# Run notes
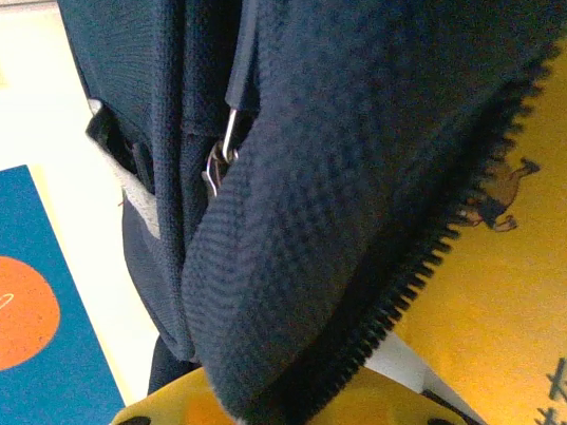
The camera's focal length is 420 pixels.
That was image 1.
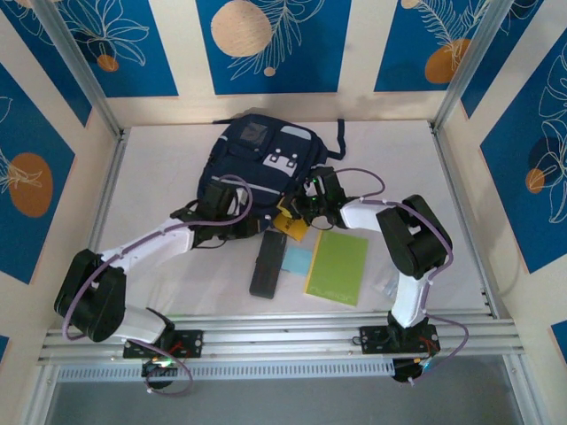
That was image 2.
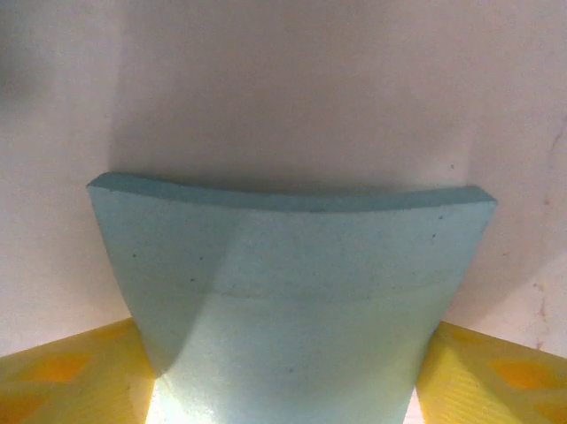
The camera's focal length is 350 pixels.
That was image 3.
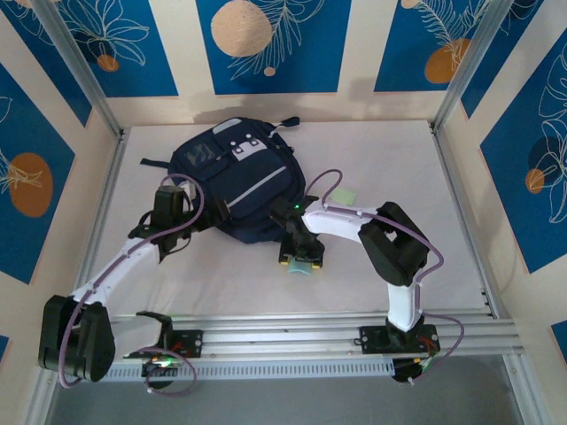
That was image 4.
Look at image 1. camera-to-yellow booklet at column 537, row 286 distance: 9.3 centimetres.
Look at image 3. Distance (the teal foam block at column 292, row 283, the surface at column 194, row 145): 3.0 centimetres.
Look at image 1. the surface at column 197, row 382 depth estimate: 7.3 centimetres.
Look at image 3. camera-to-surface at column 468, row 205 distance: 6.2 centimetres.
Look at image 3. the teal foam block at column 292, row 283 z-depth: 6.2 centimetres.
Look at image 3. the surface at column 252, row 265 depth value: 6.0 centimetres.
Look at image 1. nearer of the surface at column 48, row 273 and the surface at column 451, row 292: The surface at column 451, row 292.
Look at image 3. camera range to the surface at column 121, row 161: 6.5 centimetres.
